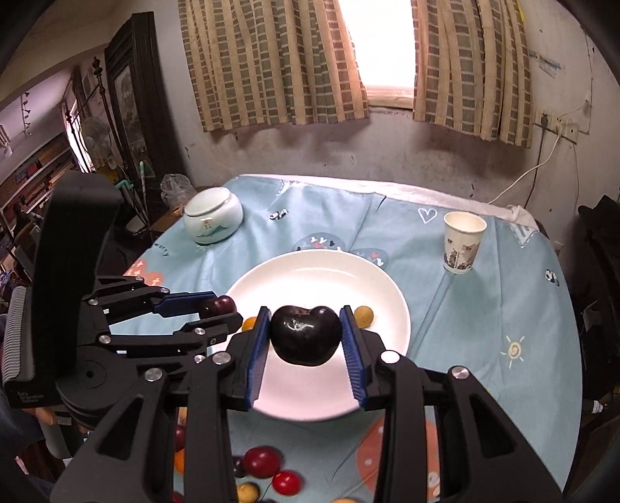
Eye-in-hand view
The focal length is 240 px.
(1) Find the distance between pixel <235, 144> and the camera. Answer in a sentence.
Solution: From where the picture was taken, pixel <235, 144> is about 1.200 m away.
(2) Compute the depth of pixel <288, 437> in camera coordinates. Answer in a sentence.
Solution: The scene depth at pixel <288, 437> is 0.204 m.
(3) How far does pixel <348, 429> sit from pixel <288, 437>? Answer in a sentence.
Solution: Going straight from pixel <288, 437> to pixel <348, 429> covers 0.066 m.
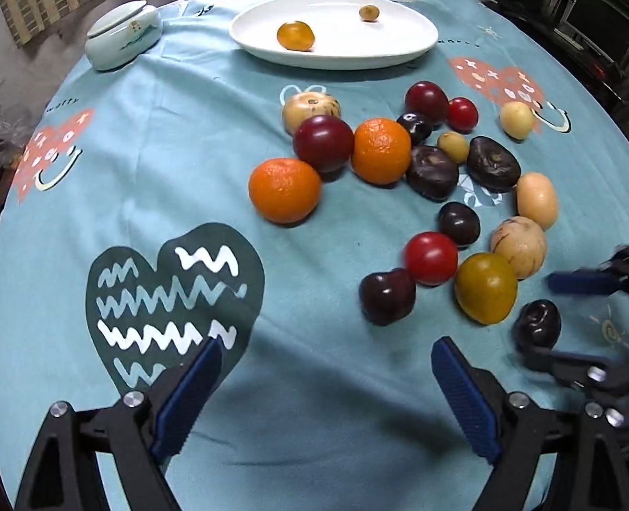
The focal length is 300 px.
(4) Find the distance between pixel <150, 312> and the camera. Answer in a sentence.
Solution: From where the picture was taken, pixel <150, 312> is about 0.165 m away.
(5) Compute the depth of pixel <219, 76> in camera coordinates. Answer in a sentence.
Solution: The scene depth at pixel <219, 76> is 0.263 m.
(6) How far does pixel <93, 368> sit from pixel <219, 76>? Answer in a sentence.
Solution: Going straight from pixel <219, 76> to pixel <93, 368> covers 0.295 m.
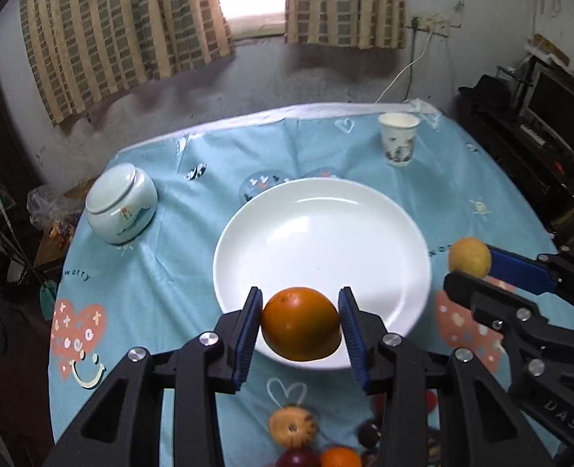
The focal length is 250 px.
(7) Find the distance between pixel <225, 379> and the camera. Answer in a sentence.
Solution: From where the picture was taken, pixel <225, 379> is about 0.065 m away.
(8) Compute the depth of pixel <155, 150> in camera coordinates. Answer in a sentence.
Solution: The scene depth at pixel <155, 150> is 0.494 m.
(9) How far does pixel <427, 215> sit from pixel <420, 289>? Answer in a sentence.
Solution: Going straight from pixel <420, 289> to pixel <427, 215> covers 0.140 m.
